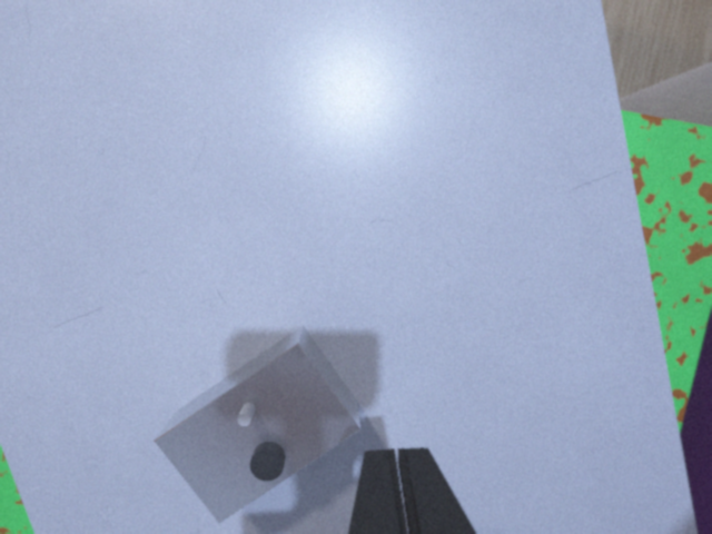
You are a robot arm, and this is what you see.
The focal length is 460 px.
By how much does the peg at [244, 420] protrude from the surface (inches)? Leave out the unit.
0.4

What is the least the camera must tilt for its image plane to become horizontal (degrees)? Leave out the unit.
7

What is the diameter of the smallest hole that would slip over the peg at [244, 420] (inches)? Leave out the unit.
0.2

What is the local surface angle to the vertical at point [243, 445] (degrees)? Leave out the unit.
90

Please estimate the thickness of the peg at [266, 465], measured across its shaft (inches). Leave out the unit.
0.5

